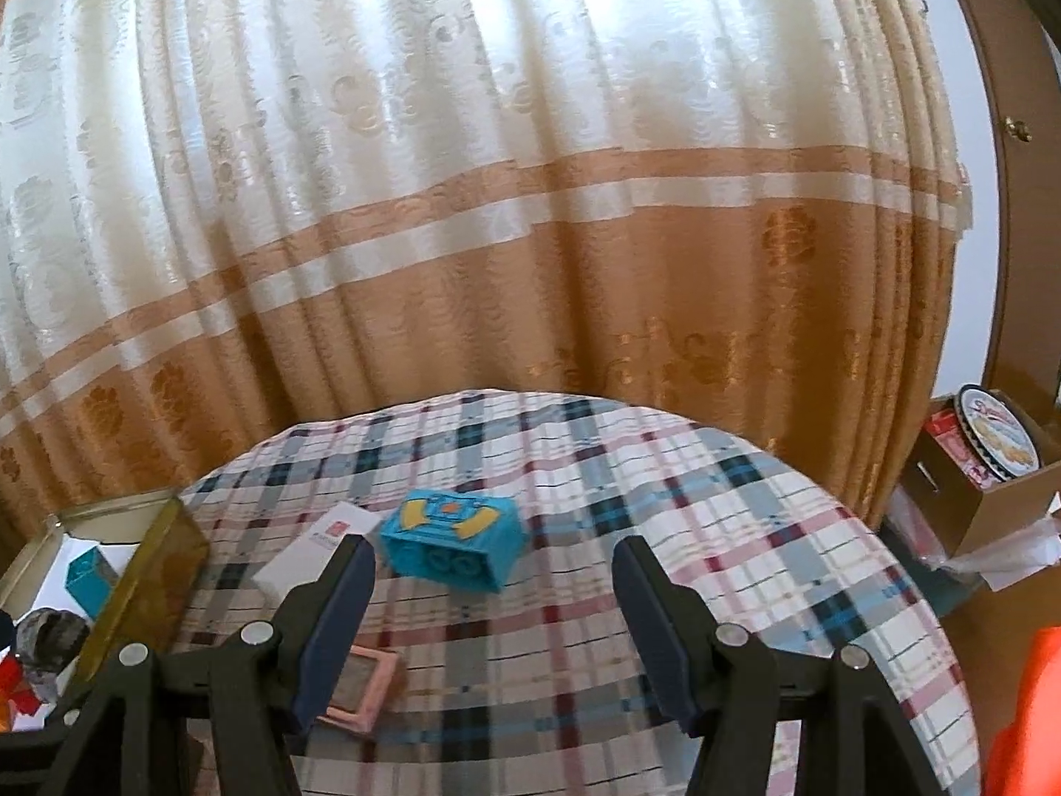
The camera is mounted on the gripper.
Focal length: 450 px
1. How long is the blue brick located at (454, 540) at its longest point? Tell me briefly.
The span of the blue brick located at (454, 540) along its longest direction is 76 millimetres.
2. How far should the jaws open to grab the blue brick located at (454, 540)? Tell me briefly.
The blue brick located at (454, 540) measures 50 millimetres across.
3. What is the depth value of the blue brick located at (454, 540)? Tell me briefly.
The distance between the lens and the blue brick located at (454, 540) is 212 millimetres.
